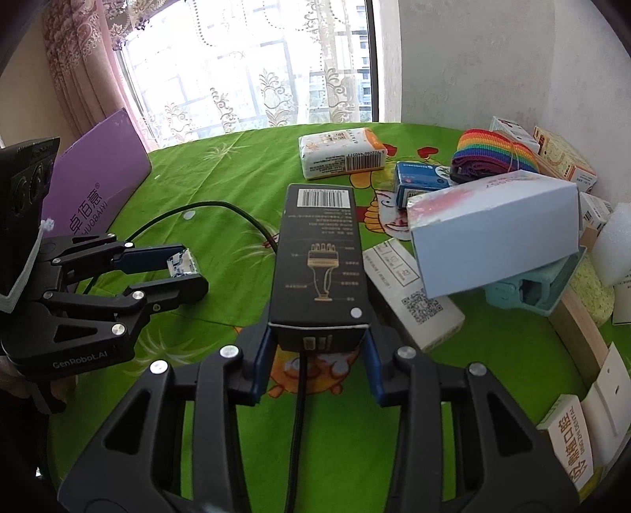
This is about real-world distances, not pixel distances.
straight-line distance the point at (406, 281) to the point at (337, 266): 4 centimetres
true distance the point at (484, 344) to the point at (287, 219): 13 centimetres
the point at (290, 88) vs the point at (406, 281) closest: the point at (406, 281)
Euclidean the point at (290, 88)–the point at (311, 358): 68 centimetres
